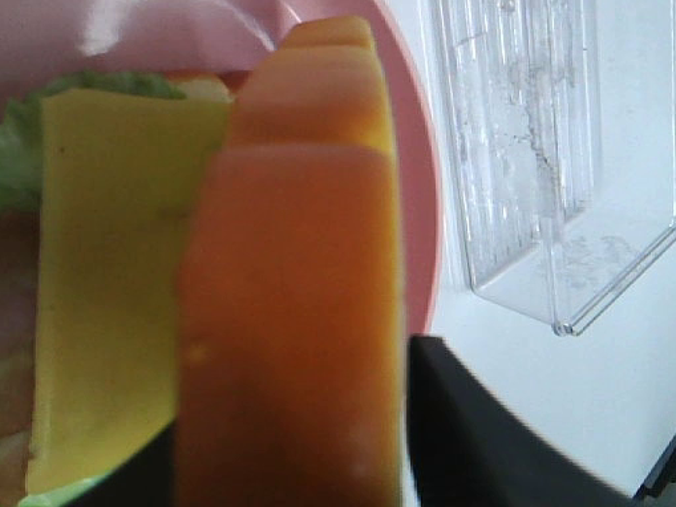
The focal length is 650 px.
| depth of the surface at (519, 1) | 30 cm |
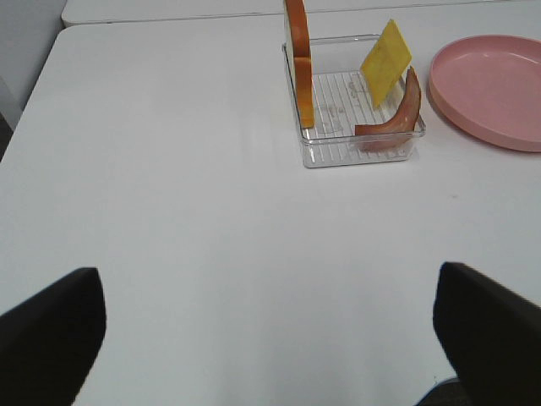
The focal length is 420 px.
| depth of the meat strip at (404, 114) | 47 cm |
